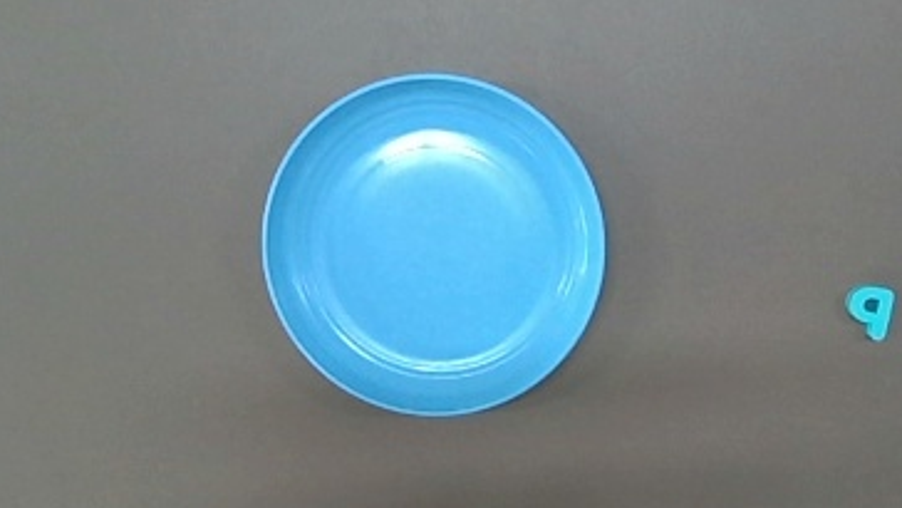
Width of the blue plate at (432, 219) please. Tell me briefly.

Somewhere near 19.6cm.

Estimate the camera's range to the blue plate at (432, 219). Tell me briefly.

56.9cm.

